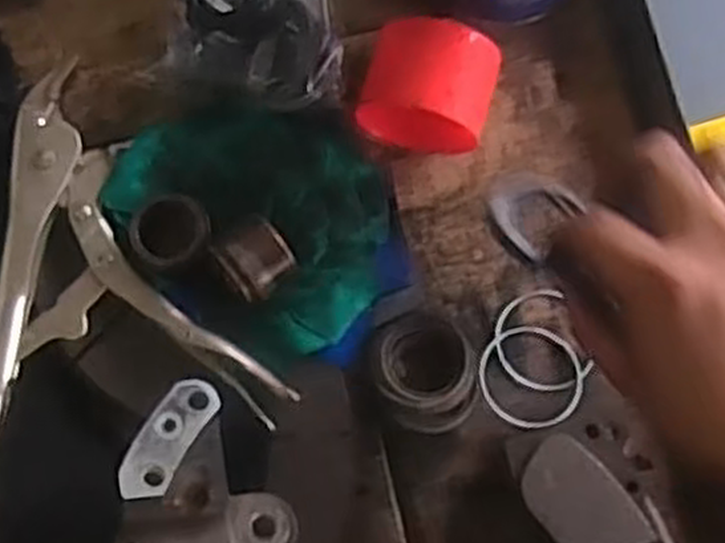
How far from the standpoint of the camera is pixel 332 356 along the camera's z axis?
0.493 metres

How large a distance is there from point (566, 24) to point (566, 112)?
5.1cm

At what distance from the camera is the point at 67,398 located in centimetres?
48.3

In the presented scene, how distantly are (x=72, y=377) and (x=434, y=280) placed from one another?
19.9cm

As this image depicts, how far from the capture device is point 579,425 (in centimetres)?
50.2

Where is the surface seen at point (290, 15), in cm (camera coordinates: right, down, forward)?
(-3.8, -13.3, 49.3)

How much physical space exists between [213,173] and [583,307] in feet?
0.686

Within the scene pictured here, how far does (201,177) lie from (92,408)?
13.6cm

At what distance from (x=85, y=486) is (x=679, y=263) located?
30.6 centimetres

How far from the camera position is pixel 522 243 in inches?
16.71

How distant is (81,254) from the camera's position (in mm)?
492

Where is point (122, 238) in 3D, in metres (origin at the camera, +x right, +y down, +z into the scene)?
(-0.127, -0.017, 0.491)

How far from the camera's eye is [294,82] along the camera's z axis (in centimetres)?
49.3

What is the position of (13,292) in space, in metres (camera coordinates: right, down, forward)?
(-0.180, 0.011, 0.473)

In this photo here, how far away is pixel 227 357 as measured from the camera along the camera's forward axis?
48.5cm

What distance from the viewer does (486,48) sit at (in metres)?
0.493

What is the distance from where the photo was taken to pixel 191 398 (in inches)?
17.35

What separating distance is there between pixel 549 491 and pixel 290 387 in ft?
0.447
